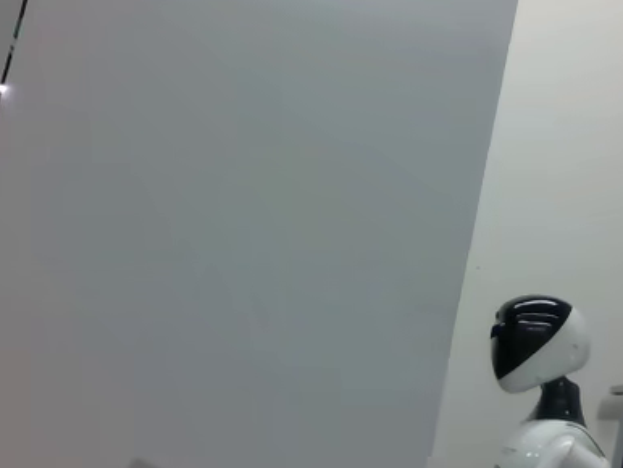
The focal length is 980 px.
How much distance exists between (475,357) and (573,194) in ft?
3.702

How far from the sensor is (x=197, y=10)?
0.825 meters

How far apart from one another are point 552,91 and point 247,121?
119.39 inches

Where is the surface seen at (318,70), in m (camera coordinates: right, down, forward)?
(0.006, -0.135, 0.810)

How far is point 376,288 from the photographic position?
765 millimetres

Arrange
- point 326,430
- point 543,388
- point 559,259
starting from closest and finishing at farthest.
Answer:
point 326,430 → point 543,388 → point 559,259

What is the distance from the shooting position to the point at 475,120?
800 millimetres

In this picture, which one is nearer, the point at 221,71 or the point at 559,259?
the point at 221,71

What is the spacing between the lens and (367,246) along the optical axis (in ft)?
2.535

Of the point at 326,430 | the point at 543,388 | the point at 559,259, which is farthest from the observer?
the point at 559,259

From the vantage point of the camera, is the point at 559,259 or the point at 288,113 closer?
the point at 288,113

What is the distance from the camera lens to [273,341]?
755 millimetres

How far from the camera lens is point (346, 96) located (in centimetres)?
80.4

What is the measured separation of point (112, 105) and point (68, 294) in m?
0.161

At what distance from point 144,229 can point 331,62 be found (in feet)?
0.679

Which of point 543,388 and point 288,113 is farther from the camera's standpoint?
point 543,388

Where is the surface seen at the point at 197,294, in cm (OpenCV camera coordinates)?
(-8.9, 4.7, 76.2)

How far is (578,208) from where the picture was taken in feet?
11.257

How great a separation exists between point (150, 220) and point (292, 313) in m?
0.136

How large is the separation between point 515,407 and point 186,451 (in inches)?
75.07

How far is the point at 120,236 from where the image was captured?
2.535ft

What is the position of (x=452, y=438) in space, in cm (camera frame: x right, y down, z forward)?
(34.9, 51.0, 250.6)

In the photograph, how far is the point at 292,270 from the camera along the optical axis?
0.767 meters
